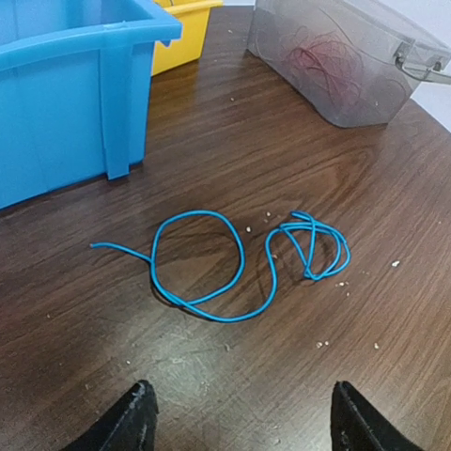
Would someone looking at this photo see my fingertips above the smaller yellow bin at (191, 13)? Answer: no
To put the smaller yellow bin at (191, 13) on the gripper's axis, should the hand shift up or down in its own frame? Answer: up
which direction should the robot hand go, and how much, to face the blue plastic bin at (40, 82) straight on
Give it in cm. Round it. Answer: left by 10; up by 11
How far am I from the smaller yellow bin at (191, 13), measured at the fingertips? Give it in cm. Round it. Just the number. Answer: 34
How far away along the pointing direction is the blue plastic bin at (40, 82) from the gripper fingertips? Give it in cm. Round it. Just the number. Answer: 8
